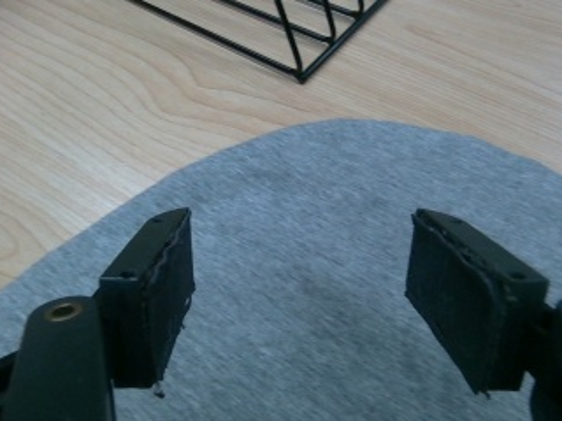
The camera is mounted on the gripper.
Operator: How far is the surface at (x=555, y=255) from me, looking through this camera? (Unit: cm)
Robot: Seen from the camera, the surface at (x=555, y=255) lies at a depth of 14.7 centimetres.
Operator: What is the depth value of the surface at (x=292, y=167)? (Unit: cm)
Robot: From where the picture was taken, the surface at (x=292, y=167) is about 16.8 centimetres away.
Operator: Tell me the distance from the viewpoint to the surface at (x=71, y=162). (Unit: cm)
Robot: In this image, the depth of the surface at (x=71, y=162) is roughly 17.5 centimetres.
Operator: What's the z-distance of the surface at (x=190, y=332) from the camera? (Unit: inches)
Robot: The surface at (x=190, y=332) lies at roughly 5.3 inches from the camera.
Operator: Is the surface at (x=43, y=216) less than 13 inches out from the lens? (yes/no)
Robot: yes
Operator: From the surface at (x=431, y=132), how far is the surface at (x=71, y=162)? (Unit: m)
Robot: Measured in 3D, the distance from the surface at (x=431, y=132) to the surface at (x=71, y=162) is 0.168 metres.
